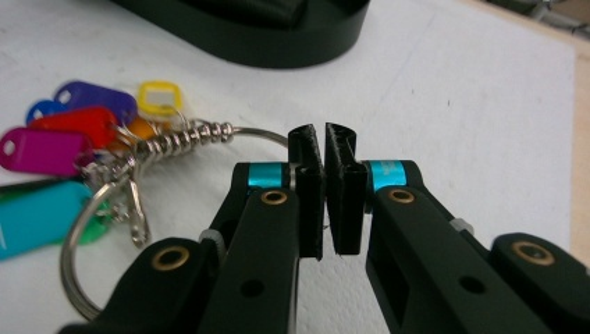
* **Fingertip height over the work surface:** 37 millimeters
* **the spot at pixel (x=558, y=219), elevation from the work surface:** 0 millimeters
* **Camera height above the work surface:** 130 millimeters
